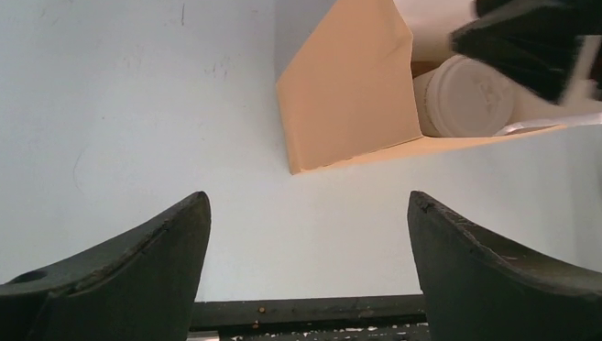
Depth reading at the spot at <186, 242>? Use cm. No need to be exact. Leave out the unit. 12
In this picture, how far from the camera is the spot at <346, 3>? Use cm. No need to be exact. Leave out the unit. 27
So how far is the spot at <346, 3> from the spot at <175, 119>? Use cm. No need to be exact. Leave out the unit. 24
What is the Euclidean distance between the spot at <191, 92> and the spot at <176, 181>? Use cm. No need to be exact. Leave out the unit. 10
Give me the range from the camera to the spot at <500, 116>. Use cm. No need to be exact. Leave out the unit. 38
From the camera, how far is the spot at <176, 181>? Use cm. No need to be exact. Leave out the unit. 43
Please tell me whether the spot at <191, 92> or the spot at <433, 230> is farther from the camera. spot at <191, 92>
